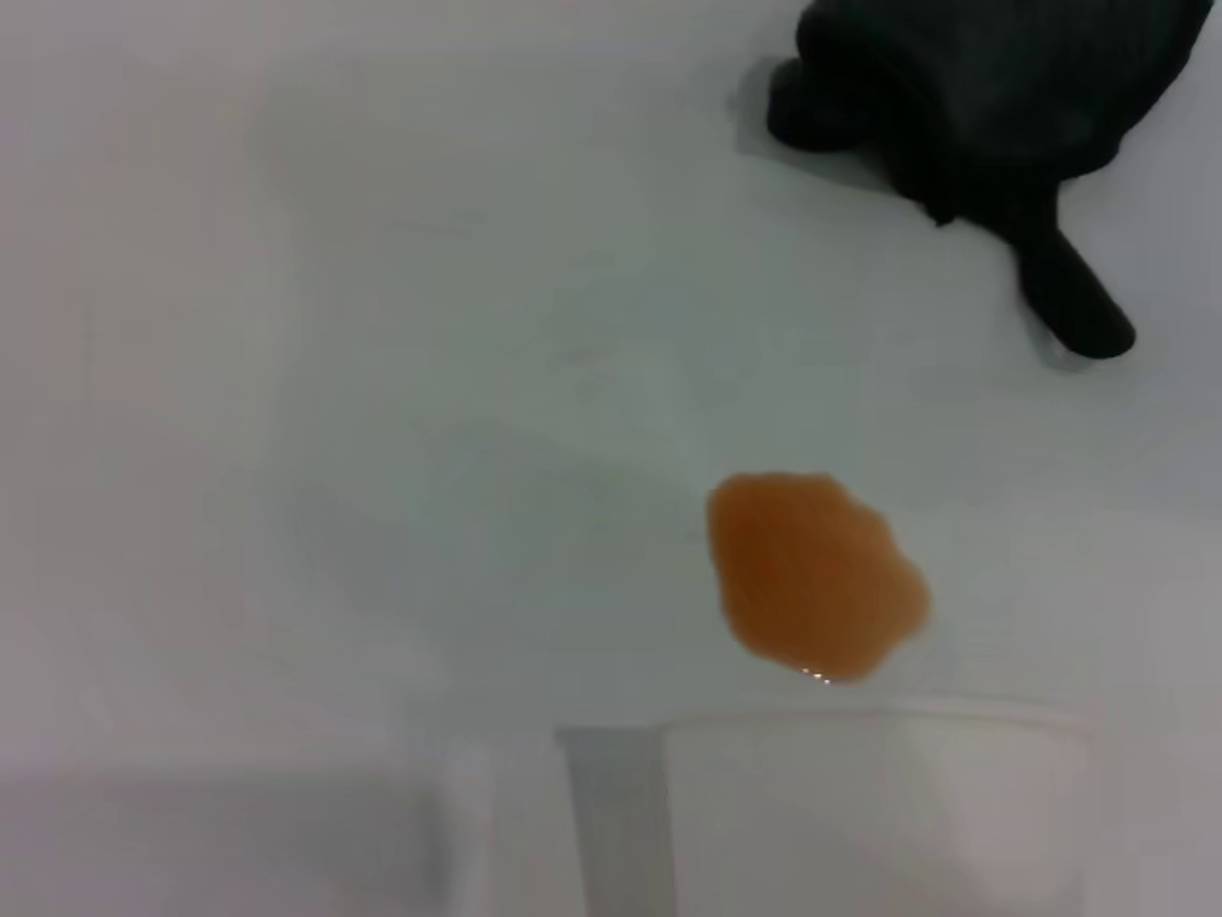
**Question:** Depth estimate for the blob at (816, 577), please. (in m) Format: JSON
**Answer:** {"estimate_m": 0.250}

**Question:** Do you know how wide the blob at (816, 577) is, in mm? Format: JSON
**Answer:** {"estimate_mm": 50}

